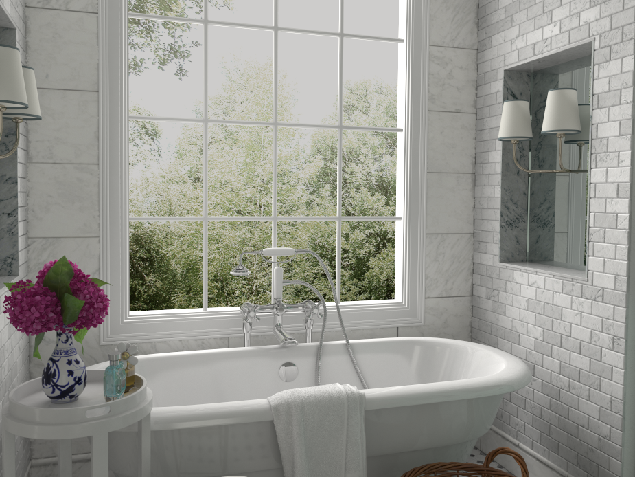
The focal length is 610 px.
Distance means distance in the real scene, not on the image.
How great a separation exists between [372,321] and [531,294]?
904 mm

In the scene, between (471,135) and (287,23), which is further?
(287,23)

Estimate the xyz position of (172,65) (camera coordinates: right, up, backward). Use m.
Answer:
(-1.92, 2.29, -8.02)

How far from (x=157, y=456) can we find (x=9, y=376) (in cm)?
77

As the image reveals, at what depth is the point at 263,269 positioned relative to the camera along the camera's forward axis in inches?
338

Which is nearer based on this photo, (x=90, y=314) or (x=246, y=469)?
(x=90, y=314)

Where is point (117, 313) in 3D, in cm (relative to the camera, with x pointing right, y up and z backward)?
(-102, -38, -314)

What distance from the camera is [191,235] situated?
8249mm

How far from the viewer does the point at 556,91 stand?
9.35 ft

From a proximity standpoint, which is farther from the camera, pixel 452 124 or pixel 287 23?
pixel 287 23

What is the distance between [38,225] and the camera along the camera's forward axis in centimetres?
300

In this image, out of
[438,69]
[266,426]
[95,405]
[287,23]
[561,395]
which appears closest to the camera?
[95,405]

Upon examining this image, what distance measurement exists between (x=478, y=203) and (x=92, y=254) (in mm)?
2211

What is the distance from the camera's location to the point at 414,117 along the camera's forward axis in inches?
140

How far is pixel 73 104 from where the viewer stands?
3.01 metres

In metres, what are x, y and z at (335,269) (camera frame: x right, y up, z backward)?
(0.26, -0.44, -8.90)

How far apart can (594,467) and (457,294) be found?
1.23m

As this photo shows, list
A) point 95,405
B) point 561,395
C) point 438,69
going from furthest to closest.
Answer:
point 438,69
point 561,395
point 95,405

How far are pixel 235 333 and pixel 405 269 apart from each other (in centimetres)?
106

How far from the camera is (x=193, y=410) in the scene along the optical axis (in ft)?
7.25

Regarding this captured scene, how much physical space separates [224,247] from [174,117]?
17.4 ft

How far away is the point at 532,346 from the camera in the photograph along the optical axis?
3205 millimetres

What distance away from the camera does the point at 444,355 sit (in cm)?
326
